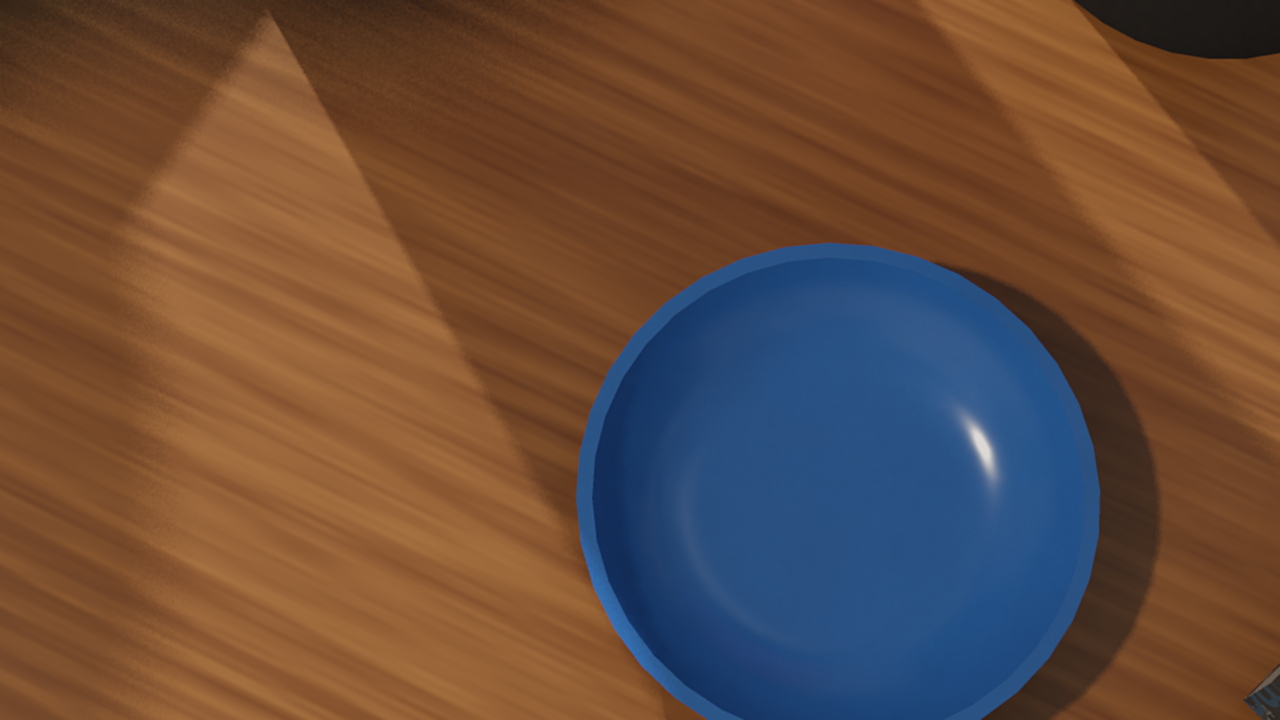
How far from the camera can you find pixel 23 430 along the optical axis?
1.912ft

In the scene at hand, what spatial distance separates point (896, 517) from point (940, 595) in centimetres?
1.7

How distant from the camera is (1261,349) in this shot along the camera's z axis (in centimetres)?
59.4

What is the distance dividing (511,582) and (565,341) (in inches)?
1.96

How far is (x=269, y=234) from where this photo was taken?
23.39 inches

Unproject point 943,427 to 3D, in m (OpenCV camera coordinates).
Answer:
(0.060, 0.013, 0.584)

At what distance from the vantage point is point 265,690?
0.571 metres

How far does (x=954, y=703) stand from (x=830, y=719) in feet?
0.077

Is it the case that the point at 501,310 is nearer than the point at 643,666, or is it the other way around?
the point at 643,666

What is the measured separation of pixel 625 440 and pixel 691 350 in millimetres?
23

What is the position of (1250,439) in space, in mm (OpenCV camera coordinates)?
(121, 16, 589)

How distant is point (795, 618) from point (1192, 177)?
0.123m

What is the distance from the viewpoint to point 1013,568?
0.573m

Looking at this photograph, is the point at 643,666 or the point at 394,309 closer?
the point at 643,666

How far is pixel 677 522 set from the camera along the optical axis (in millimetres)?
577

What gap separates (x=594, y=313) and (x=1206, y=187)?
12.7 cm

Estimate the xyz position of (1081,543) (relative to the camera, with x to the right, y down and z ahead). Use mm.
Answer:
(84, 35, 562)

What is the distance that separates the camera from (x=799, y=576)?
57.6 cm

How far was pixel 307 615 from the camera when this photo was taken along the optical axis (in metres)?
0.575

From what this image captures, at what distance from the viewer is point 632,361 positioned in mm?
569
